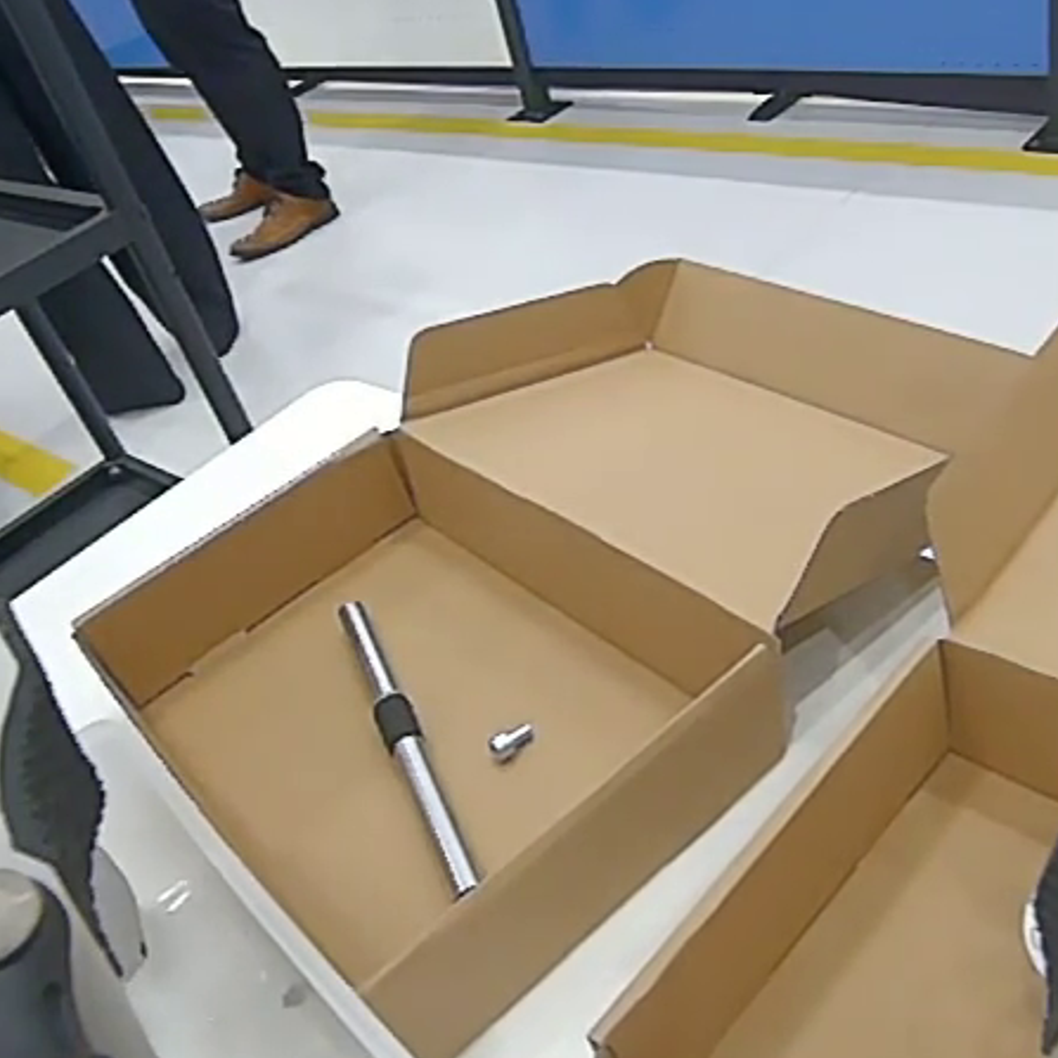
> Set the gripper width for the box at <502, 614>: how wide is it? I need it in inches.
Best guess: 8.5 inches.
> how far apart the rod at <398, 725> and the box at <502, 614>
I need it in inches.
Just about 3.4 inches.
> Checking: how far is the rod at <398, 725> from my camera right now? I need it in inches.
Close to 21.4 inches.
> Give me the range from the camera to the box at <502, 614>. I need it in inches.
The box at <502, 614> sits about 23.7 inches away.
